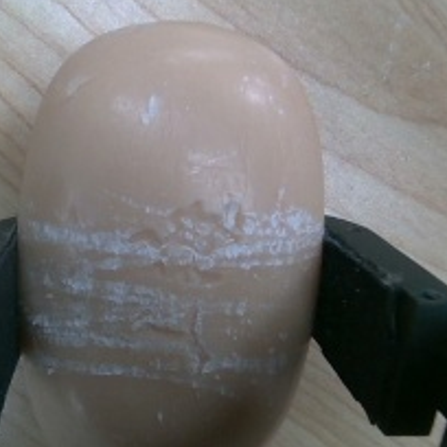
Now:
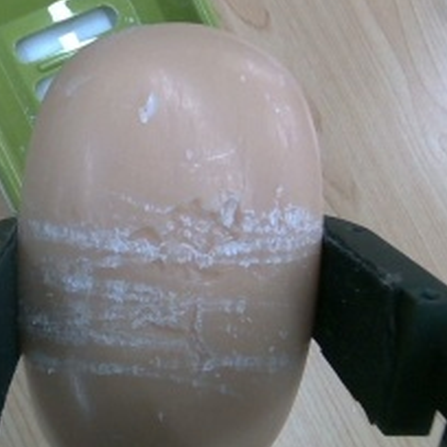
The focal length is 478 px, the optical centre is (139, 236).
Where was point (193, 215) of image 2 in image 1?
moved
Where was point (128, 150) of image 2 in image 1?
moved
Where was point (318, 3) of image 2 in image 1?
out of view
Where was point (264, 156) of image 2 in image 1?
moved
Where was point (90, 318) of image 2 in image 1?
moved
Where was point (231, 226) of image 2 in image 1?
moved
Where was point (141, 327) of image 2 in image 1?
moved
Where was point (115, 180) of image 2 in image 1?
moved
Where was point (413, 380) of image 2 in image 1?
on the gripper
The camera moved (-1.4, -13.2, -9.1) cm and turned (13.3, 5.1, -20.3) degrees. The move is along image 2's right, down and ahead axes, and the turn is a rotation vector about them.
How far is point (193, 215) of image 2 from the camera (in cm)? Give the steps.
Match in image 1: it moved, so can't triangulate
Depth by eye ≈ 7.1 cm
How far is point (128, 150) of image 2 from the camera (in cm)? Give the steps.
Match in image 1: it moved, so can't triangulate
Depth by eye ≈ 7.0 cm
